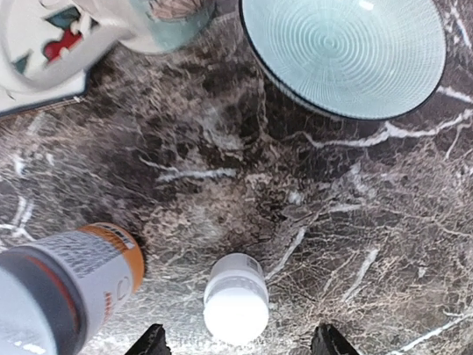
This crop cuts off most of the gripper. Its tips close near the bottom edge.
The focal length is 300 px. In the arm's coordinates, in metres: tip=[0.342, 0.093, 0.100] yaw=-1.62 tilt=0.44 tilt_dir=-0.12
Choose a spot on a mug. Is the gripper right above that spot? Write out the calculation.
Mug: at (147, 13)
Spot straight below the gripper: (240, 307)
Error right in the image ≈ -0.044 m
Error up in the image ≈ 0.136 m
Image right, in the arm's axes = (cos(yaw), sin(yaw)) = (cos(-1.62), sin(-1.62)) = (-0.049, -0.999)
Image up, in the arm's axes = (-sin(yaw), cos(yaw)) = (0.999, -0.049)
Move = error right × image right + error up × image up = -0.044 × (-0.049, -0.999) + 0.136 × (0.999, -0.049) = (0.138, 0.037) m
Goal = tip + move = (0.342, 0.093) + (0.138, 0.037) = (0.480, 0.130) m
Length of the move = √(0.138² + 0.037²) = 0.143 m
Lined up (within 0.02 m)? 0.143 ≥ 0.02, so no
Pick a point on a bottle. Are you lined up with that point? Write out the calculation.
Bottle: at (42, 296)
Spot straight below the gripper: (240, 307)
Error right in the image ≈ -0.065 m
Error up in the image ≈ 0.018 m
Image right, in the arm's axes = (cos(yaw), sin(yaw)) = (cos(-1.62), sin(-1.62)) = (-0.049, -0.999)
Image up, in the arm's axes = (-sin(yaw), cos(yaw)) = (0.999, -0.049)
Move = error right × image right + error up × image up = -0.065 × (-0.049, -0.999) + 0.018 × (0.999, -0.049) = (0.021, 0.064) m
Goal = tip + move = (0.342, 0.093) + (0.021, 0.064) = (0.363, 0.157) m
Length of the move = √(0.021² + 0.064²) = 0.067 m
Lined up (within 0.02 m)? 0.067 ≥ 0.02, so no
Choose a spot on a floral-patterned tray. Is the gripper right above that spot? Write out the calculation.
Floral-patterned tray: at (46, 24)
Spot straight below the gripper: (240, 307)
Error right in the image ≈ -0.142 m
Error up in the image ≈ 0.173 m
Image right, in the arm's axes = (cos(yaw), sin(yaw)) = (cos(-1.62), sin(-1.62)) = (-0.049, -0.999)
Image up, in the arm's axes = (-sin(yaw), cos(yaw)) = (0.999, -0.049)
Move = error right × image right + error up × image up = -0.142 × (-0.049, -0.999) + 0.173 × (0.999, -0.049) = (0.180, 0.133) m
Goal = tip + move = (0.342, 0.093) + (0.180, 0.133) = (0.522, 0.226) m
Length of the move = √(0.180² + 0.133²) = 0.224 m
Lined up (within 0.02 m)? 0.224 ≥ 0.02, so no
